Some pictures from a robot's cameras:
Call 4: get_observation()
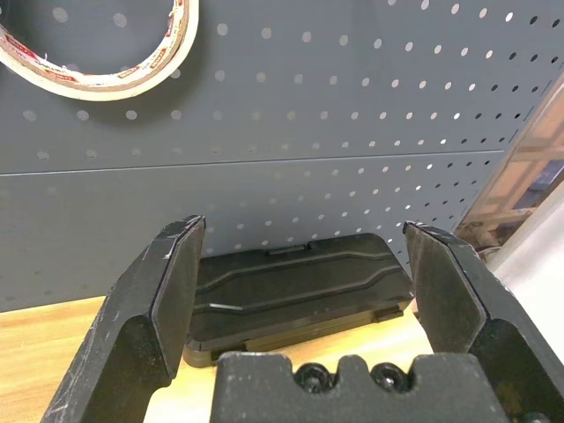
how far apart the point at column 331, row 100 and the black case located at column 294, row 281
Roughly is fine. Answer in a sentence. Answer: The real-world distance between the point at column 331, row 100 and the black case located at column 294, row 281 is approximately 14 cm.
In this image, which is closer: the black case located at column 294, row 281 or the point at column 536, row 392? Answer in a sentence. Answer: The nearer to the camera, of the black case located at column 294, row 281 and the point at column 536, row 392, is the point at column 536, row 392.
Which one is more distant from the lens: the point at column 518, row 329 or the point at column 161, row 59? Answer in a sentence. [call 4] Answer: Out of the point at column 518, row 329 and the point at column 161, row 59, the one further from the camera is the point at column 161, row 59.
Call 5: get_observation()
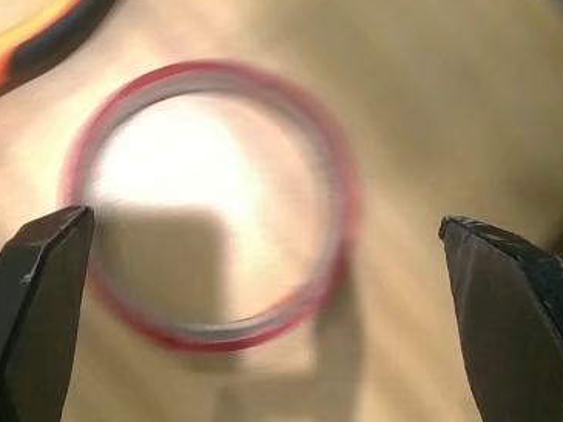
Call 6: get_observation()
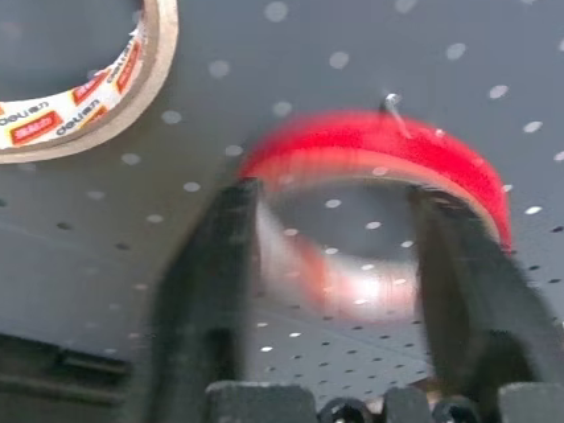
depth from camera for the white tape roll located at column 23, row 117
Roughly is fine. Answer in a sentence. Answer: In camera coordinates, the white tape roll located at column 23, row 117 has a depth of 14 cm.
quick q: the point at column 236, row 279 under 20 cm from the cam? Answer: yes
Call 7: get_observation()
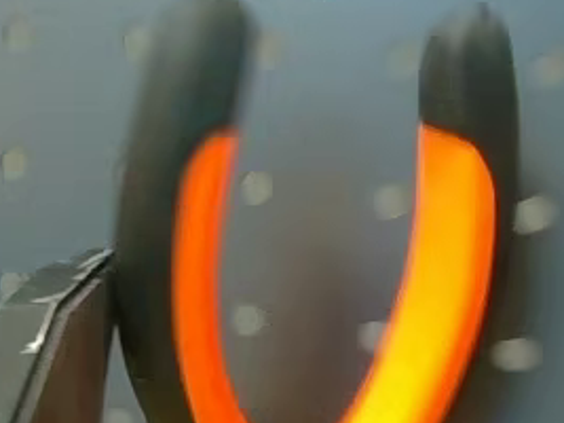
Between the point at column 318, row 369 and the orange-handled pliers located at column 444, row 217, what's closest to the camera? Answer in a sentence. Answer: Of the point at column 318, row 369 and the orange-handled pliers located at column 444, row 217, nearest the camera position is the orange-handled pliers located at column 444, row 217.
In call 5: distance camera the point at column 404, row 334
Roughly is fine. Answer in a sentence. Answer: Along the camera's viewing axis, the point at column 404, row 334 is 20 cm out.
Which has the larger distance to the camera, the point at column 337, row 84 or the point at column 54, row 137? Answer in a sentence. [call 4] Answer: Between the point at column 337, row 84 and the point at column 54, row 137, the object deeper in the scene is the point at column 337, row 84.
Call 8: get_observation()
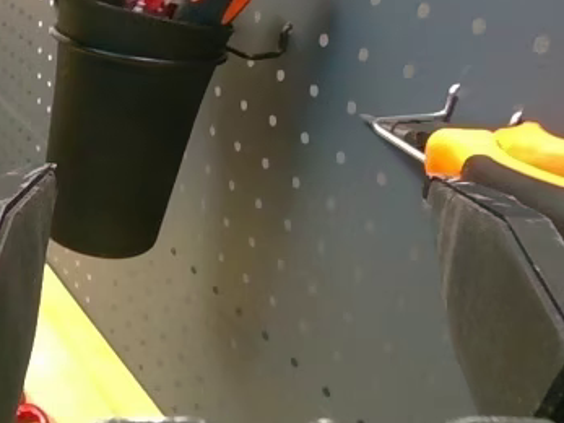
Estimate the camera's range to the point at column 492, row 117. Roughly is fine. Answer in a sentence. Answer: From the viewpoint of this photo, the point at column 492, row 117 is 24 cm away.
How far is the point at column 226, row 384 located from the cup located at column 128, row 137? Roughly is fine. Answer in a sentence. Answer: The distance separating the point at column 226, row 384 and the cup located at column 128, row 137 is roughly 20 cm.
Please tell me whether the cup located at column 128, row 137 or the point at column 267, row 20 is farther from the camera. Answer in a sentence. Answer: Given the cup located at column 128, row 137 and the point at column 267, row 20, the farther one from the lens is the point at column 267, row 20.
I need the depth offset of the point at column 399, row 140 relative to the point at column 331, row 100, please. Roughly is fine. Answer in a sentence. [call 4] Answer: The depth of the point at column 399, row 140 exceeds that of the point at column 331, row 100 by 4 cm.
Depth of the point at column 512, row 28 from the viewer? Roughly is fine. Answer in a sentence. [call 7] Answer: The depth of the point at column 512, row 28 is 15 cm.
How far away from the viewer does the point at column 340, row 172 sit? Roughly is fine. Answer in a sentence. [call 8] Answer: The depth of the point at column 340, row 172 is 30 cm.
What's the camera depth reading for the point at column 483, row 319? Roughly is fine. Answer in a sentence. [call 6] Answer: The point at column 483, row 319 has a depth from the camera of 8 cm.
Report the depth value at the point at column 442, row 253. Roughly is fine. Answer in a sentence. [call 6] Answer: Along the camera's viewing axis, the point at column 442, row 253 is 10 cm out.
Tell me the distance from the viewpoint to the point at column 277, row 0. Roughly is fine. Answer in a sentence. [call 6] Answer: The point at column 277, row 0 is at a depth of 13 cm.
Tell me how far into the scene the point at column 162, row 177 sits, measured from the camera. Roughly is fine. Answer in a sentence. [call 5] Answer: The point at column 162, row 177 lies at roughly 19 cm from the camera.
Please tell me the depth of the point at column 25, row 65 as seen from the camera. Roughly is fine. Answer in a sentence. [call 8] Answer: The estimated depth of the point at column 25, row 65 from the camera is 58 cm.
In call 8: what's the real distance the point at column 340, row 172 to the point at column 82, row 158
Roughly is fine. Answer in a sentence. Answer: Taking depth into account, the point at column 340, row 172 and the point at column 82, row 158 are 12 cm apart.
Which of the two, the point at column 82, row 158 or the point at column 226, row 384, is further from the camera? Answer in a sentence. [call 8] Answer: For the point at column 82, row 158 versus the point at column 226, row 384, the deeper object is the point at column 226, row 384.
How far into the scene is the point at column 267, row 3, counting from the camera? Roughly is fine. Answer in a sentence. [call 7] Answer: The distance from the camera to the point at column 267, row 3 comes out to 16 cm.
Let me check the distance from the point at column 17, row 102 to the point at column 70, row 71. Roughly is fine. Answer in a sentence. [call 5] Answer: Between the point at column 17, row 102 and the point at column 70, row 71, the distance is 2 cm.
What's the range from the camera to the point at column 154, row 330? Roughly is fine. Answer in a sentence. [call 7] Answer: The depth of the point at column 154, row 330 is 12 cm.
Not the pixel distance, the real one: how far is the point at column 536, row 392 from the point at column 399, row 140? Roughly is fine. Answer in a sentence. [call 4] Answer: The estimated distance from the point at column 399, row 140 to the point at column 536, row 392 is 23 cm.
